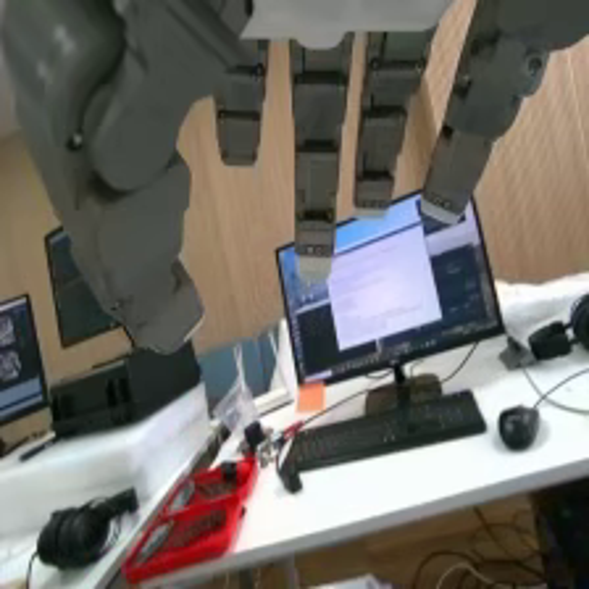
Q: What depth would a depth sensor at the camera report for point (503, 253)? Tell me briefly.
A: The z-distance from the camera to point (503, 253) is 7.6 ft.
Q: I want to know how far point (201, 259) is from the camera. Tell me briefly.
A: The distance between the lens and point (201, 259) is 9.4 ft.
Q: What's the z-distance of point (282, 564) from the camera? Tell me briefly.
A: In this image, the depth of point (282, 564) is roughly 4.9 ft.
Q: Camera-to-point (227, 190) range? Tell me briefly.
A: From where the picture was taken, point (227, 190) is about 9.2 ft away.
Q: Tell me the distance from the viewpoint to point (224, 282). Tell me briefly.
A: Point (224, 282) is at a depth of 9.3 ft.
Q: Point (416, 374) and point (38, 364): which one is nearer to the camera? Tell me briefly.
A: Between point (416, 374) and point (38, 364), the lens is nearest to point (416, 374).
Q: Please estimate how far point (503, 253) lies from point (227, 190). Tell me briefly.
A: As the crow flies, point (503, 253) to point (227, 190) is 6.5 ft.
